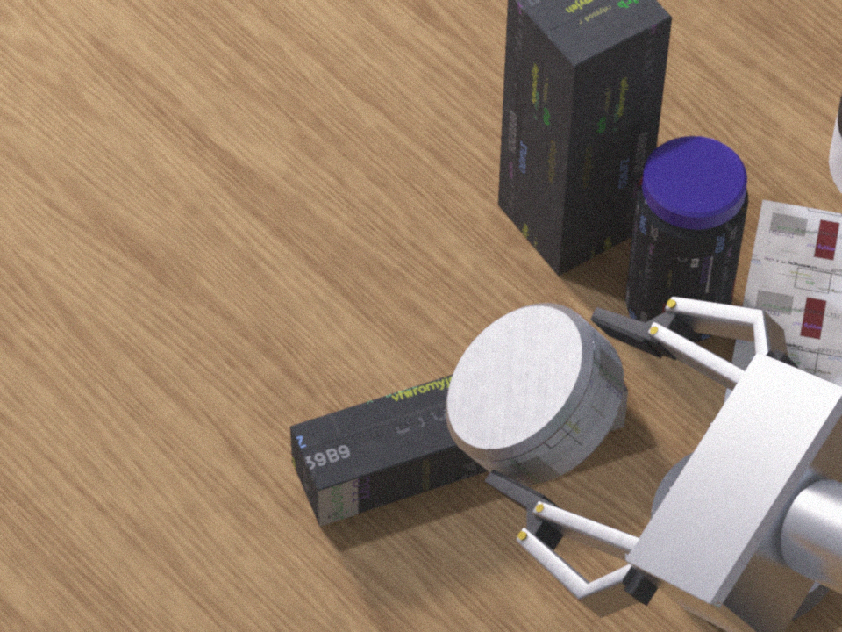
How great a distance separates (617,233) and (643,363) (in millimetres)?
87

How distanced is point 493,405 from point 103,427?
0.358 meters

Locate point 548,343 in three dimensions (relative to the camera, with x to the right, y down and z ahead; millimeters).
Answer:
(61, 13, 1365)

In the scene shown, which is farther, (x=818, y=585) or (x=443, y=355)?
(x=443, y=355)

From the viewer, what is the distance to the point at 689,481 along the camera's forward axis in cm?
125.7

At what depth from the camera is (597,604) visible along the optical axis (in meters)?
1.286

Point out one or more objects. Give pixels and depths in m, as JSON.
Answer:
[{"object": "box", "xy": [579, 120], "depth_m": 1.599}]

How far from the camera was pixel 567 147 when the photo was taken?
5.292 ft

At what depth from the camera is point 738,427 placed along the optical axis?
1.256m

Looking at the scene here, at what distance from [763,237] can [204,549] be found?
0.388 metres

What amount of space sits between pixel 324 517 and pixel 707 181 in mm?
283

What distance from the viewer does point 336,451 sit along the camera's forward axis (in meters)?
1.596

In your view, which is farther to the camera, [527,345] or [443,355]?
[443,355]

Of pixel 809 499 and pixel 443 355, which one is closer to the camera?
pixel 809 499

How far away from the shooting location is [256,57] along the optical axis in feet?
5.940

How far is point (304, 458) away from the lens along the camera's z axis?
5.228ft

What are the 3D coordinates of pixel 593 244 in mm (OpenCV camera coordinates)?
(102, -42, 1710)

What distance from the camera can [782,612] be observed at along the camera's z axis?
1.242m
